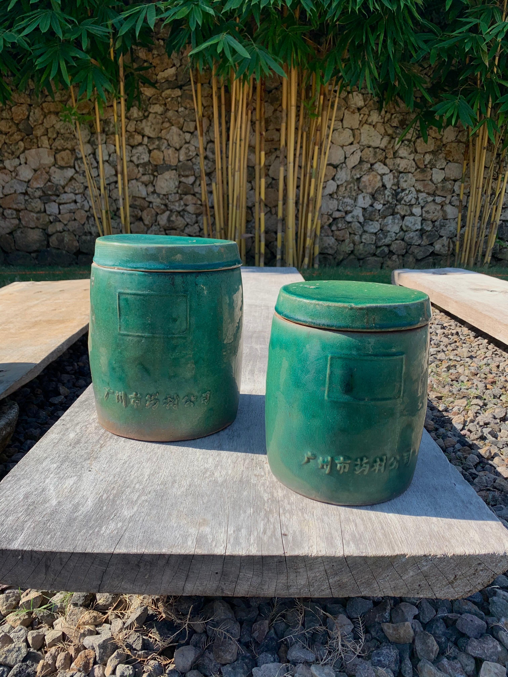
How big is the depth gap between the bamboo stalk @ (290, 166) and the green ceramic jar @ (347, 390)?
Measured from the camera, the bamboo stalk @ (290, 166) sits behind the green ceramic jar @ (347, 390) by 3.46 m.

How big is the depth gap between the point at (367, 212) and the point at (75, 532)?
Measured from the camera, the point at (367, 212) sits behind the point at (75, 532) by 4.18 m.

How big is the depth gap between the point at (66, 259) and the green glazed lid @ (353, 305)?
Measured from the camera, the point at (66, 259) sits behind the green glazed lid @ (353, 305) by 4.27 m.

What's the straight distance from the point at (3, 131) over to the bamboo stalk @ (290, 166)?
In the real scene, the point at (3, 131) and the bamboo stalk @ (290, 166) are separated by 2.14 m, point to point.

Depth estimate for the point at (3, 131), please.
The depth at the point at (3, 131) is 5.00 m.

